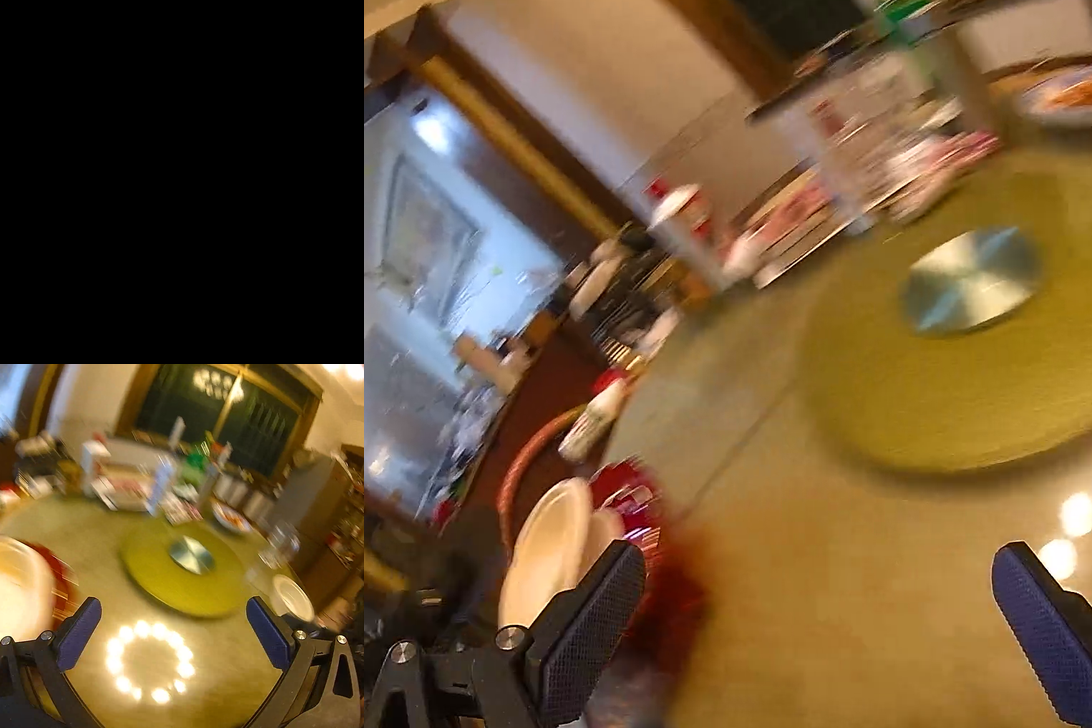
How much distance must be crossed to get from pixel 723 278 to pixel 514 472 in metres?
0.966

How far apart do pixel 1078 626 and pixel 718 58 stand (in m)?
1.863

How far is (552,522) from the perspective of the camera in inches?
13.79

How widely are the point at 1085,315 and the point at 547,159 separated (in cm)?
200.0

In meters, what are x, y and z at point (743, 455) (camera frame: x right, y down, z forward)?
(0.014, 0.084, 0.401)

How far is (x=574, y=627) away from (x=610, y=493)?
0.301 m

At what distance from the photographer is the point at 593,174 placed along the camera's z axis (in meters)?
1.744

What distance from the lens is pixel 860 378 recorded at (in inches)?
12.77

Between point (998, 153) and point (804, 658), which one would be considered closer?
point (804, 658)

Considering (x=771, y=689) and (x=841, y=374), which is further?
(x=841, y=374)

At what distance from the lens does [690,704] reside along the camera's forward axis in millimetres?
259

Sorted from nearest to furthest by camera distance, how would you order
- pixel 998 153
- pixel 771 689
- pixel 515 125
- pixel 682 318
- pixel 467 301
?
pixel 771 689
pixel 998 153
pixel 682 318
pixel 467 301
pixel 515 125

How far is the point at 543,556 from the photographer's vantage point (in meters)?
0.346

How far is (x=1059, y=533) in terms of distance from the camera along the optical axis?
0.167 m

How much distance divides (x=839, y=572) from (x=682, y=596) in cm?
14.2

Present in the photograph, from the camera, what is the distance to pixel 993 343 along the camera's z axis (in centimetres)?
25.4

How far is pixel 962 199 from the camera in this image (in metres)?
0.381

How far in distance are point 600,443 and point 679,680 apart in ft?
1.525

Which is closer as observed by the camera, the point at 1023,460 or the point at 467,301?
the point at 1023,460

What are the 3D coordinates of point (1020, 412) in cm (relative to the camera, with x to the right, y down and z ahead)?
(16.6, 2.4, 21.0)

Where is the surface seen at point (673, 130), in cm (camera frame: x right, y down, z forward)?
(-28.4, -102.2, 174.0)

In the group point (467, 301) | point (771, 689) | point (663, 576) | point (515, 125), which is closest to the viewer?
point (771, 689)

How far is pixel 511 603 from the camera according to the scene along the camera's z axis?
0.996ft
